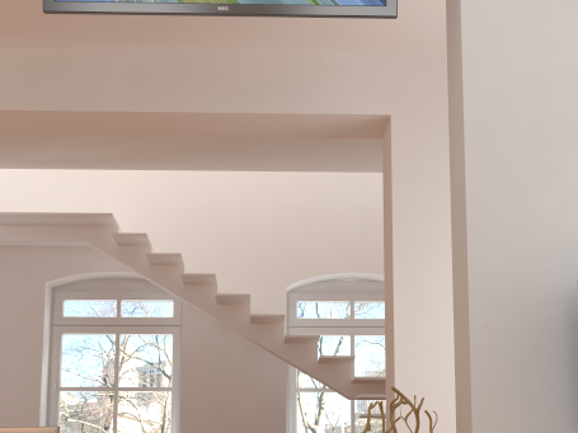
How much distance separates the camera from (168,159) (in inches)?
371

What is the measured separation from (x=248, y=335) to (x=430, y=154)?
11.6 feet

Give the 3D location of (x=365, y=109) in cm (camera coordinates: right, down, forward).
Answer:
(47, -66, 704)

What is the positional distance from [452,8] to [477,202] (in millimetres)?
903

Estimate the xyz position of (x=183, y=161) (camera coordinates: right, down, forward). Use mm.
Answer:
(-884, -455, 9487)

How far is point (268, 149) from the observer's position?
912cm

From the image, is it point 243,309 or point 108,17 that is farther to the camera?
point 243,309

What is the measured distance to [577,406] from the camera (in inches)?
165

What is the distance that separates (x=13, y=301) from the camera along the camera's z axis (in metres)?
10.7

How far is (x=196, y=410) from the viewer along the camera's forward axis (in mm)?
10472

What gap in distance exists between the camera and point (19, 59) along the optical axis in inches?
278

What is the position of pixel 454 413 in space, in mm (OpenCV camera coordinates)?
(977, 1165, 6608)

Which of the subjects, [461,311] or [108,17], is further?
[108,17]

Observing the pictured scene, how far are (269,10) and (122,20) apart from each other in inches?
94.0

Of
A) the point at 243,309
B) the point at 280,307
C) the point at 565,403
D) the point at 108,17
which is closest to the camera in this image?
the point at 565,403

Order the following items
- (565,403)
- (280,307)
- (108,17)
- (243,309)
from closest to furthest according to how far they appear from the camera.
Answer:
(565,403) < (108,17) < (243,309) < (280,307)

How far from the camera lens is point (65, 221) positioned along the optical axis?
9.97m

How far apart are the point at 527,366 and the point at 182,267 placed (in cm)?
617

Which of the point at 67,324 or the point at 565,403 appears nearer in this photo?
the point at 565,403

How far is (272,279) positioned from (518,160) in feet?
21.3

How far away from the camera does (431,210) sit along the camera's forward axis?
6894 millimetres

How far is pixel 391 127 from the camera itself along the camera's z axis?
7012 millimetres

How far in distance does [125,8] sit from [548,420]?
2.27 m
